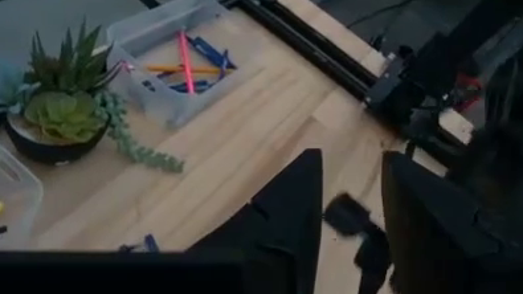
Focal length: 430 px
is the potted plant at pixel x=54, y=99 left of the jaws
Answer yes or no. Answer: yes
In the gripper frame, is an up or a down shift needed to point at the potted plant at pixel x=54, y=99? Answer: You'd move down.
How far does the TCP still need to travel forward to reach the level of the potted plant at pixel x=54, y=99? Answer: It's 31.2 centimeters.
